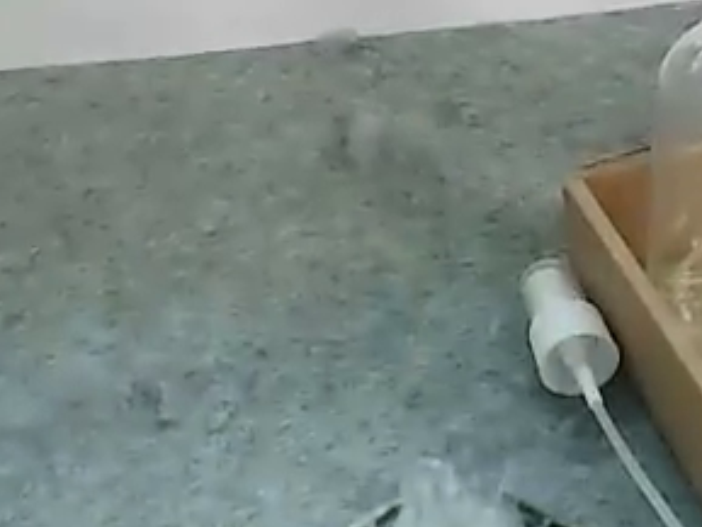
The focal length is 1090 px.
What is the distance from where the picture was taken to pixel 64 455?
1.049 feet

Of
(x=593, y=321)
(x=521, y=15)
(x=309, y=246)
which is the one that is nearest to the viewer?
(x=593, y=321)

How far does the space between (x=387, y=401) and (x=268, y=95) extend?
0.565 feet

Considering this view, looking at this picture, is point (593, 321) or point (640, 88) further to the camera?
point (640, 88)

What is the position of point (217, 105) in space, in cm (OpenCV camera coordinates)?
(-5.1, -6.1, 44.6)

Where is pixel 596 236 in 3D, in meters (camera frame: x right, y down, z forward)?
(0.068, -0.008, 0.301)

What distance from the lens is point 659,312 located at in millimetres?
272

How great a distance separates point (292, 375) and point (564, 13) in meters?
0.219

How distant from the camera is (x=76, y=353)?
1.151ft

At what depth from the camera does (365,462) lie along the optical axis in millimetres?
301

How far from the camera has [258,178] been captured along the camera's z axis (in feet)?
1.331

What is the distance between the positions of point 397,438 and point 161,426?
0.069 m

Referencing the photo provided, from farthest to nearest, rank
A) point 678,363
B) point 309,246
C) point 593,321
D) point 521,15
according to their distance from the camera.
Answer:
1. point 521,15
2. point 309,246
3. point 593,321
4. point 678,363

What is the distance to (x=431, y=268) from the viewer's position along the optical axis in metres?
0.357

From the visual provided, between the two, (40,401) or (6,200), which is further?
(6,200)

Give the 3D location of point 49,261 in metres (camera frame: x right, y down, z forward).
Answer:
(-0.101, 0.000, 0.387)

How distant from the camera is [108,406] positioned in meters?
0.332

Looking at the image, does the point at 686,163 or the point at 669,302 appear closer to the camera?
the point at 686,163

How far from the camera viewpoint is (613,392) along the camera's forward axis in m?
0.306

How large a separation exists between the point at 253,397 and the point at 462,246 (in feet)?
0.288

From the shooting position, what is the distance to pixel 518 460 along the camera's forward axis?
11.55 inches

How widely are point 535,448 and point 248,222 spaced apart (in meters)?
0.142

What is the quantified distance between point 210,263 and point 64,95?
0.131m
